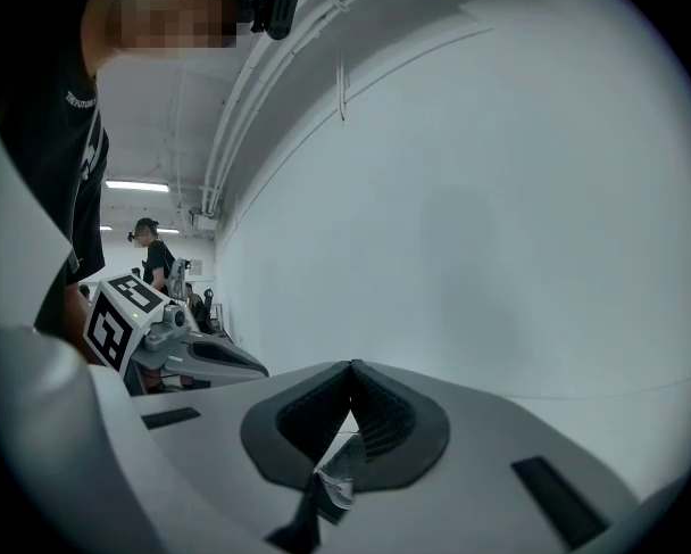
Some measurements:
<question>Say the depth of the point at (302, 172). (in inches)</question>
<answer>38.9 in or so.</answer>
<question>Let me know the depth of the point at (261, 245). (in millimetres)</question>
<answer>Looks like 1466 mm.</answer>
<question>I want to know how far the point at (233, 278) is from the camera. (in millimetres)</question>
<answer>Depth: 2404 mm.</answer>
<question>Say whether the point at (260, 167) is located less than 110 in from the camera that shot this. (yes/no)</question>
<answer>yes</answer>
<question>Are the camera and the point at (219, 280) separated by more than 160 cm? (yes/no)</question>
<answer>yes</answer>
